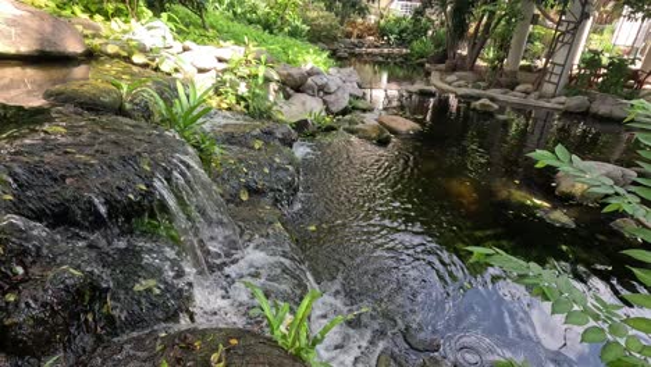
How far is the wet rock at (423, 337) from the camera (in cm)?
345.7
